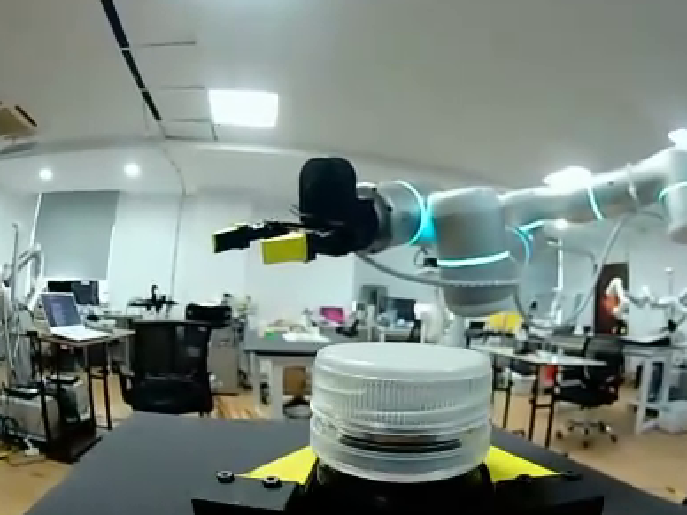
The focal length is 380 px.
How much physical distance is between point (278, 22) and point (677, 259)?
4.962 metres

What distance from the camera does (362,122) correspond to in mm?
2331

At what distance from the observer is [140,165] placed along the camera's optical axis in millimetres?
2849

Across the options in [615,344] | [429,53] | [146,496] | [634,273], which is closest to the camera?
[146,496]

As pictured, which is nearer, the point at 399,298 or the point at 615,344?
the point at 615,344

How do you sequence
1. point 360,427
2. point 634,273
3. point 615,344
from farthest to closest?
1. point 634,273
2. point 615,344
3. point 360,427

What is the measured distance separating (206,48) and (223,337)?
2.116m

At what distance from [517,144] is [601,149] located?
2.146 feet

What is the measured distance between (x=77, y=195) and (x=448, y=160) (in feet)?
11.317

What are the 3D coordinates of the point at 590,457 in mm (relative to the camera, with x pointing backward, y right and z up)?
(-2044, 1810, -1461)

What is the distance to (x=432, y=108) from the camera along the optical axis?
210.8 centimetres

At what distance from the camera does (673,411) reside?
7.357 feet

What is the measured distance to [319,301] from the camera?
367.6 cm

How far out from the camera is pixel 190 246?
3338 millimetres

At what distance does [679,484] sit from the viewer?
4.190 ft

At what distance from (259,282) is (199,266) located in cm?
60.1

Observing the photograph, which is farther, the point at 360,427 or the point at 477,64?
the point at 477,64

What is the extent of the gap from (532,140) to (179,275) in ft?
10.238

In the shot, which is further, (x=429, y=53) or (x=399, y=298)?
(x=399, y=298)

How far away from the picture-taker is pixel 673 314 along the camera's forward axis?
2630mm

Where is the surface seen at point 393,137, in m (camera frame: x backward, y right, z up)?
(-2.479, 0.329, 0.834)

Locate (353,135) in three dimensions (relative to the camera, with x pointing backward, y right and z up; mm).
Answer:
(-2489, 52, 841)

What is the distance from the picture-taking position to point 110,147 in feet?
8.317
